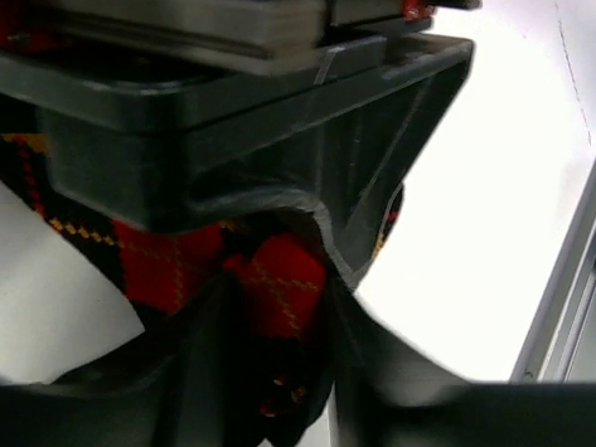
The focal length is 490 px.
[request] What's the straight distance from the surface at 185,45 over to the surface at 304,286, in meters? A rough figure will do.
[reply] 0.10 metres
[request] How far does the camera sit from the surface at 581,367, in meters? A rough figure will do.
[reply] 0.27 metres
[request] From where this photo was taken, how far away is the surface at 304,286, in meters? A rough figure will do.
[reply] 0.14 metres
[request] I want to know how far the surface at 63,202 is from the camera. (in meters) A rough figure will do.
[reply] 0.14 metres
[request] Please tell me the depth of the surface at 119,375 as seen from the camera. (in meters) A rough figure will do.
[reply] 0.07 metres
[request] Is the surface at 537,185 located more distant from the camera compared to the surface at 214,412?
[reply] Yep
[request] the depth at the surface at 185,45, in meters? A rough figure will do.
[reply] 0.05 metres
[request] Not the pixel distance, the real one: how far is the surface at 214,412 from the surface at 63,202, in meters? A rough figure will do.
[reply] 0.08 metres
